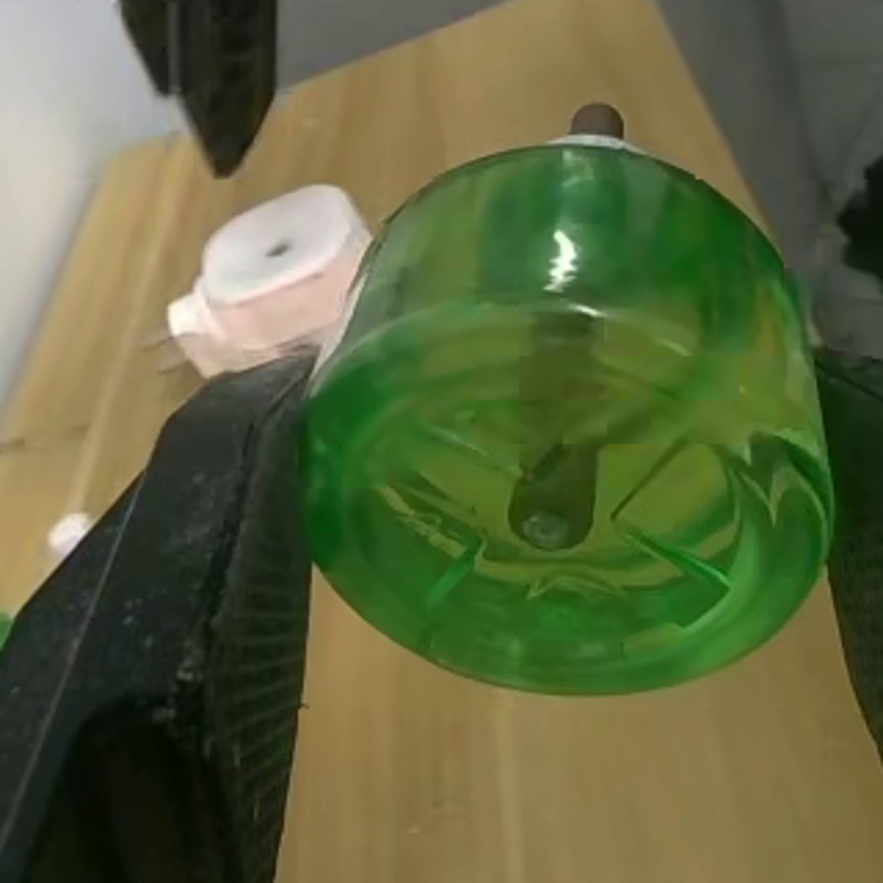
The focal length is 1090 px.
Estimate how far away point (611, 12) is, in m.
0.483
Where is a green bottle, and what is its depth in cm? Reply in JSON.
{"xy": [558, 409], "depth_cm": 8.2}
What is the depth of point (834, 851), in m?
0.194
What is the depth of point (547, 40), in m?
0.483
